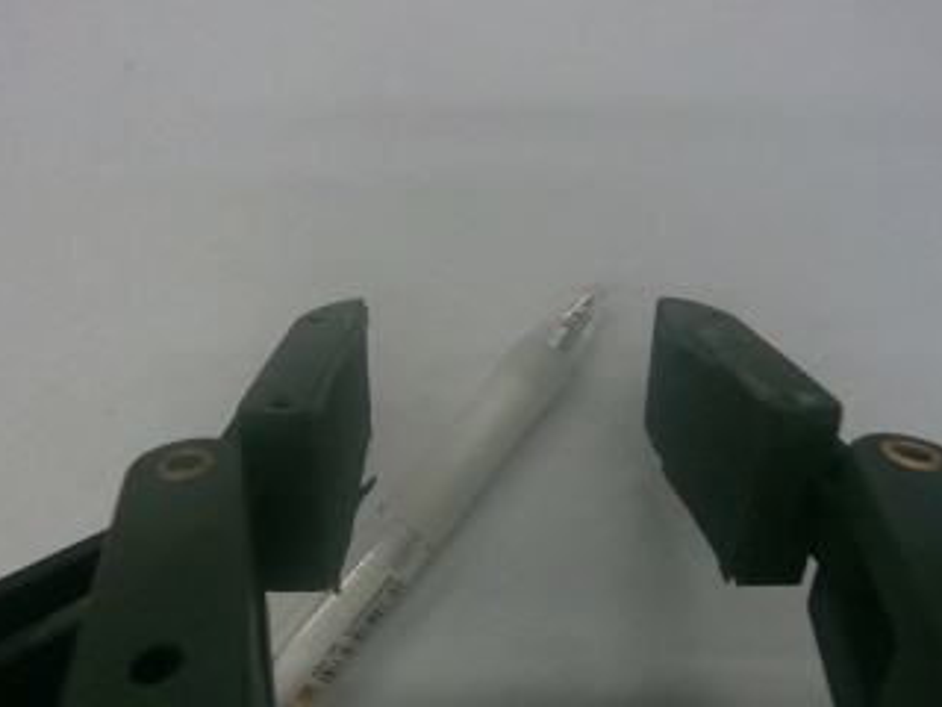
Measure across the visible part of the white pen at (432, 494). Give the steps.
True span ≈ 1.1 cm
Opposite edges: (411, 478), (460, 516)
Span in pixels = sqrt((460 - 411)^2 + (516 - 478)^2) = 62 px
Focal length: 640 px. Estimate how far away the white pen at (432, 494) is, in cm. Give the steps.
Depth = focal length * true span / span in pixels = 640 * 1.1 / 62 = 11.4 cm
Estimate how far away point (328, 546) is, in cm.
7.8
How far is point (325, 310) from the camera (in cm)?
9.7
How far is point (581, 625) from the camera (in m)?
0.10
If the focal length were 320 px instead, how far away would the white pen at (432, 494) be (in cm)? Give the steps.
Depth = focal length * true span / span in pixels = 320 * 1.1 / 62 = 5.7 cm
